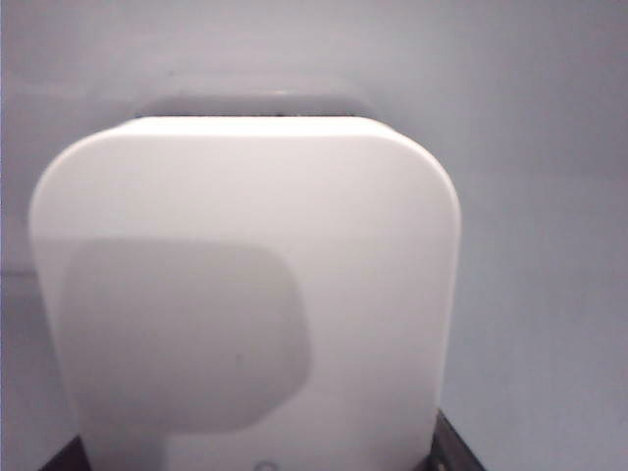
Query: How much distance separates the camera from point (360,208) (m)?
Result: 0.067 m
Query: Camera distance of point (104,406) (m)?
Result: 0.073 m
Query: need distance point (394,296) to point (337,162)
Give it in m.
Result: 0.024 m
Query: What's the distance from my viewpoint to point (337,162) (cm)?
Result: 6.5 cm
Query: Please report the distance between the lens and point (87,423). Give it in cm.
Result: 7.3 cm
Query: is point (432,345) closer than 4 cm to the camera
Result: no
